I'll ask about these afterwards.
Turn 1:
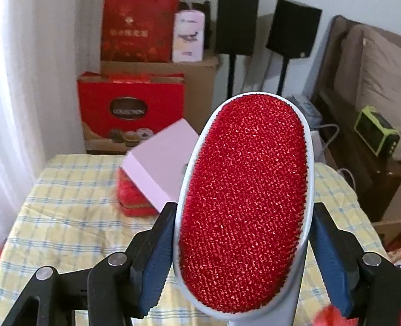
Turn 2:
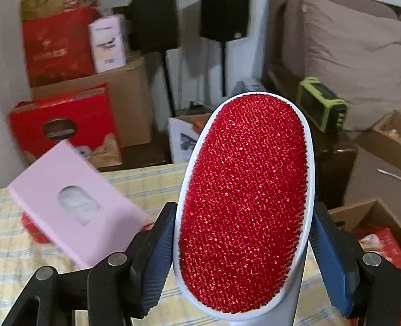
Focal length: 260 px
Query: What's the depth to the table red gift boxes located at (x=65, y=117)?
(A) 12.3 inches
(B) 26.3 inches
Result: (B) 26.3 inches
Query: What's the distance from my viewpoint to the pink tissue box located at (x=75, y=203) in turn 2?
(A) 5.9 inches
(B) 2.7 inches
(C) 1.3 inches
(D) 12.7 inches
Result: (D) 12.7 inches
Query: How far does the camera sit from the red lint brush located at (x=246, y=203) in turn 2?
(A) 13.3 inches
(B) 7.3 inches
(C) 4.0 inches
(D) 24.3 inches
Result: (C) 4.0 inches
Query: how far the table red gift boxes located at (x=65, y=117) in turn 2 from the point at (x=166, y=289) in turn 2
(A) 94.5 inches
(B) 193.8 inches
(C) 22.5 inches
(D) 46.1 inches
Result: (C) 22.5 inches
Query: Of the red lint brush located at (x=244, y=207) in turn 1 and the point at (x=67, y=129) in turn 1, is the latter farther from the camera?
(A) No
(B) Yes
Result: (B) Yes
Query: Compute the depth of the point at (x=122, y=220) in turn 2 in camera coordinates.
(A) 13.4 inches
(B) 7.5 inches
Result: (A) 13.4 inches
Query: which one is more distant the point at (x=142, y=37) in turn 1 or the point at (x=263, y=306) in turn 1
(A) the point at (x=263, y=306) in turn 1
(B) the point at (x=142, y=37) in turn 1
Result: (B) the point at (x=142, y=37) in turn 1
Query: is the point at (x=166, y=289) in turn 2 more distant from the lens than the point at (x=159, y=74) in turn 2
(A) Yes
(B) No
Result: (B) No
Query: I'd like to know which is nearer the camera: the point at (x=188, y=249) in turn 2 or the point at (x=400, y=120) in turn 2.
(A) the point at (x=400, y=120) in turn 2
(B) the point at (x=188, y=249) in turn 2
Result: (B) the point at (x=188, y=249) in turn 2
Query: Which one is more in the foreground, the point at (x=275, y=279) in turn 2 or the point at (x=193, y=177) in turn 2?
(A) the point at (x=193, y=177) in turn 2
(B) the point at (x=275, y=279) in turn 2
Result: (B) the point at (x=275, y=279) in turn 2
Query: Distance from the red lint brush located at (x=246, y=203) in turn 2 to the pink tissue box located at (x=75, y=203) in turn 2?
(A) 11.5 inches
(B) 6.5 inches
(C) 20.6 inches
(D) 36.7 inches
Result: (A) 11.5 inches
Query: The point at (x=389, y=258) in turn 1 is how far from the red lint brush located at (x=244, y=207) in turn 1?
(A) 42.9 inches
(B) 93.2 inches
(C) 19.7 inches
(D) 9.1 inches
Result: (C) 19.7 inches
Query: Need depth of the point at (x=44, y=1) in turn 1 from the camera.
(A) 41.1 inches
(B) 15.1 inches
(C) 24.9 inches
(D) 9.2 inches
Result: (B) 15.1 inches
